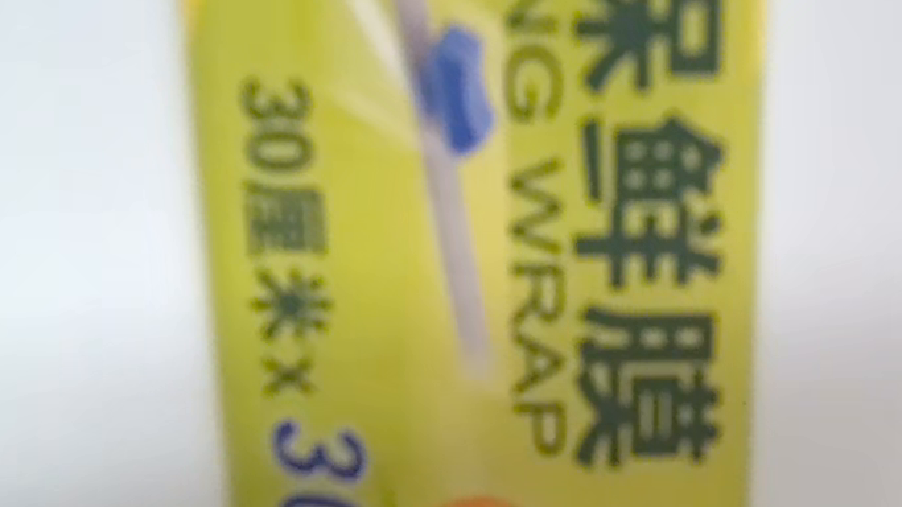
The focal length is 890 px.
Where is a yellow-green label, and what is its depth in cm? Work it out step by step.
Position in the image: (464, 439)
Edges: (222, 369), (750, 369)
Size in the image = 750 - 222 = 528 px
Actual size ~ 3.3 cm
Distance = focal length * actual size / size in the image = 890 * 3.3 / 528 = 5.6 cm
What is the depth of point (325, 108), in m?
0.052
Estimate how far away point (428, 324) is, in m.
0.054
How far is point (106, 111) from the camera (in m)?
0.052
